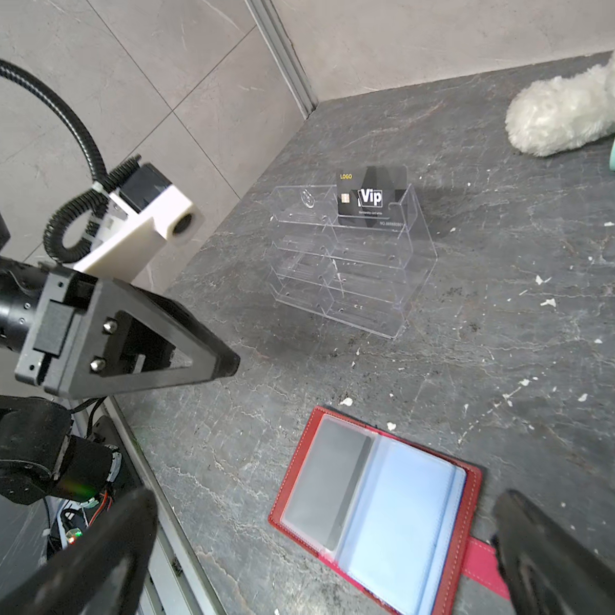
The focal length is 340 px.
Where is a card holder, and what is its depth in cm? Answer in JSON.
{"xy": [376, 500], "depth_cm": 26.9}
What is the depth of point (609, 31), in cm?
43.7
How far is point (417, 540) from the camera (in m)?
0.243
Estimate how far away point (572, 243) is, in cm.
31.4
